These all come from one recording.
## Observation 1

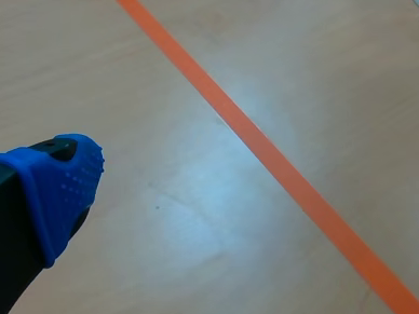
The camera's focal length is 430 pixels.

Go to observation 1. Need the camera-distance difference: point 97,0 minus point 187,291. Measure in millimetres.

Taking point 187,291 as the reference, point 97,0 is farther away by 166 mm.

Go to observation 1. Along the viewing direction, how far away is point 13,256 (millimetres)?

From where the picture was taken, point 13,256 is about 86 mm away.

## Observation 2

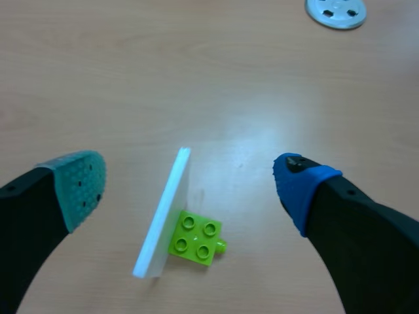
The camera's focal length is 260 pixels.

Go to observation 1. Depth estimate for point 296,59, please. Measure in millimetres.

Point 296,59 appears at a camera distance of 409 mm.

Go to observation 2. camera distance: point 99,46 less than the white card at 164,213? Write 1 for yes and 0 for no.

0

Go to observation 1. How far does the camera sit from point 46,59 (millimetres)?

The distance from the camera to point 46,59 is 407 mm.

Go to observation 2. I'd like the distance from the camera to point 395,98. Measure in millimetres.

Point 395,98 lies at roughly 281 mm from the camera.

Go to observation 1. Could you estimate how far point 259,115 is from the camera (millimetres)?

Point 259,115 is at a depth of 371 mm.

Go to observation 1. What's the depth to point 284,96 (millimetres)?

From the lens, point 284,96 is about 383 mm away.

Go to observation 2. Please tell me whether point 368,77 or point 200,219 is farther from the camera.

Of point 368,77 and point 200,219, the one with the larger depth is point 368,77.

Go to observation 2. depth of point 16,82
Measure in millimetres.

The z-distance from the camera to point 16,82 is 252 mm.

